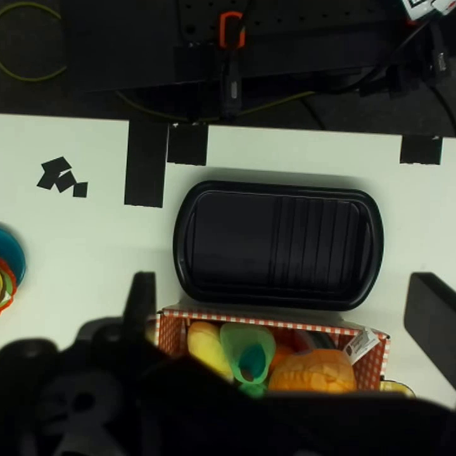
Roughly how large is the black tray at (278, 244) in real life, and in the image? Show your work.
True span ~ 25.9 cm
Edge pixels: (173, 239), (382, 253)
Span in pixels = sqrt((382 - 173)**2 + (253 - 239)**2) = 209 px
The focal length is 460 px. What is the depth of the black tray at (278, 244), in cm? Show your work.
Depth = focal length * true span / span in pixels = 460 * 25.9 / 209 = 57.0 cm
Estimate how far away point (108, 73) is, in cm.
56.9
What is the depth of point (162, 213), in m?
0.609
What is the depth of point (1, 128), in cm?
60.3
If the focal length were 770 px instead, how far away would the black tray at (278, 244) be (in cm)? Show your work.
Depth = focal length * true span / span in pixels = 770 * 25.9 / 209 = 95.4 cm
